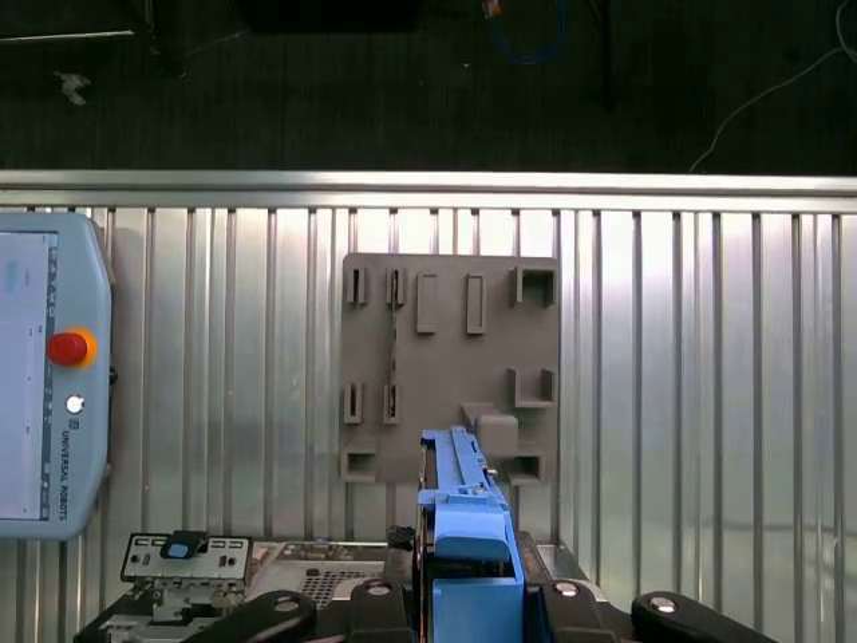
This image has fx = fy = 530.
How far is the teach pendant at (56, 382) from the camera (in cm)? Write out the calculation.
Real size ~ 29.3 cm
Edge pixels: (56, 212), (56, 539)
Apparent size = 539 - 212 = 327 px
Distance = focal length * real size / apparent size = 530 * 29.3 / 327 = 47.5 cm
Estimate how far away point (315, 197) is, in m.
0.52
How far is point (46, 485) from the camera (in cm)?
47.0
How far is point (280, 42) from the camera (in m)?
1.35
